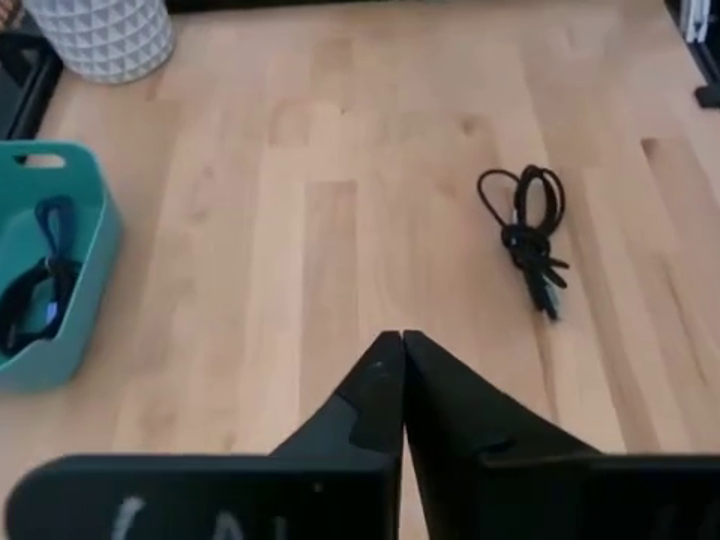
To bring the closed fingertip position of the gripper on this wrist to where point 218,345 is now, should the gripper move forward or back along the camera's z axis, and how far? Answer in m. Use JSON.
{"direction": "forward", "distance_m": 0.281}

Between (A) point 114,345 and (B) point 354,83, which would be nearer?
(A) point 114,345

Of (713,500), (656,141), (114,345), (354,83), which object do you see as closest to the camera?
(713,500)

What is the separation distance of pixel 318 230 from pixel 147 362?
0.181 metres

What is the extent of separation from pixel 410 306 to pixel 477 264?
0.231 feet

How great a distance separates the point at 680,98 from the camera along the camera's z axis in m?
0.503

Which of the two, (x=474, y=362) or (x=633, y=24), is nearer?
(x=474, y=362)

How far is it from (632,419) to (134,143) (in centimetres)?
51.9

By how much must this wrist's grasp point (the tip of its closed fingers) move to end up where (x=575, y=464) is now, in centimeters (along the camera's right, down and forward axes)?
(0.8, -0.5, -7.2)

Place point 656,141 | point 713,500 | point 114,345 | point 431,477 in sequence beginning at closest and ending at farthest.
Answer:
point 713,500
point 431,477
point 114,345
point 656,141

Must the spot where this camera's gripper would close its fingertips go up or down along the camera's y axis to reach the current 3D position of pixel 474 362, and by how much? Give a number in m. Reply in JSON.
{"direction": "down", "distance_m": 0.051}

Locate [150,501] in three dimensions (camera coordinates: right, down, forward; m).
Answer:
(-0.015, 0.017, 0.035)

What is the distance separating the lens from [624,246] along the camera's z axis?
418 mm

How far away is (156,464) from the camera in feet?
0.113

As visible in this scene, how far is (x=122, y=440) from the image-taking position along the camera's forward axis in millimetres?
355

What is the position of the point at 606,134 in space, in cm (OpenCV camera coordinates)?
(24.5, -13.5, 48.3)

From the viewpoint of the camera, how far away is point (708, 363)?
1.195 feet

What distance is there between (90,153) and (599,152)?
0.459 meters

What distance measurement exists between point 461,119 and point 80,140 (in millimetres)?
402

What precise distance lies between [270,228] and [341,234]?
0.066 metres

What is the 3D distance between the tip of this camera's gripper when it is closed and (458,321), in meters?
0.290

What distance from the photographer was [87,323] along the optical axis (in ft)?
1.263

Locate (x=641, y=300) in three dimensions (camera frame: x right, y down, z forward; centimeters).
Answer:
(22.7, 2.5, 39.3)

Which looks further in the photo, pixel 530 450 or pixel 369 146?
pixel 369 146

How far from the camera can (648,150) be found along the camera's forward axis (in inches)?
18.49

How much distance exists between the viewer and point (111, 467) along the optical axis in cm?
3.4

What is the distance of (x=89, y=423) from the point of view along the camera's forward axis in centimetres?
36.2
